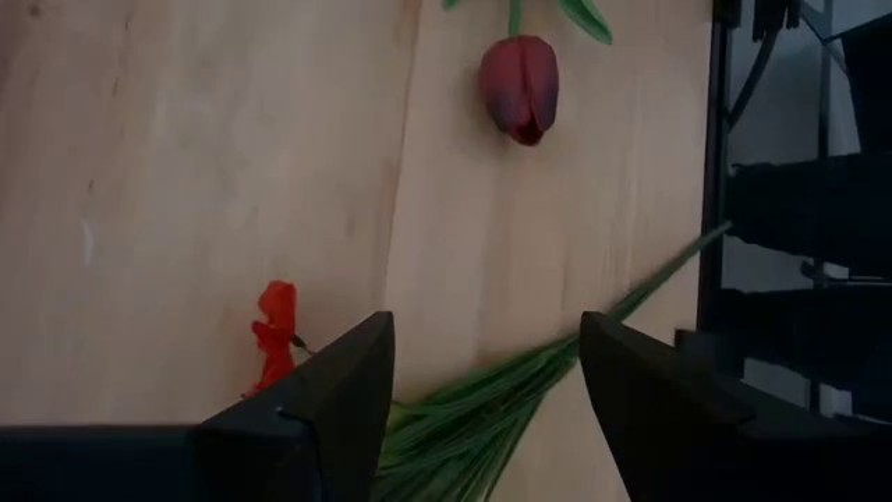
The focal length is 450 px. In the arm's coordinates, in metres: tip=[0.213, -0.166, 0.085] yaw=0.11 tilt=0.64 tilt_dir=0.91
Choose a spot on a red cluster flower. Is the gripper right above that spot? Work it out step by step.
Red cluster flower: at (275, 332)
Going straight down, the gripper lands at: (375, 319)
Offset right in the picture ~ -0.040 m
Offset up in the picture ~ -0.004 m
Picture right, in the arm's axes = (cos(yaw), sin(yaw)) = (cos(0.11), sin(0.11)) = (0.994, 0.110)
Picture up, in the arm's axes = (-sin(yaw), cos(yaw)) = (-0.110, 0.994)
Move = offset right * picture right + offset up * picture up = -0.040 * (0.994, 0.110) + (-0.004) * (-0.110, 0.994) = (-0.039, -0.008) m
Goal = tip + move = (0.213, -0.166) + (-0.039, -0.008) = (0.174, -0.174) m
Length of the move = sqrt((-0.039)**2 + (-0.008)**2) = 0.040 m
Lined up (within 0.02 m)? 0.040 >= 0.02, so no
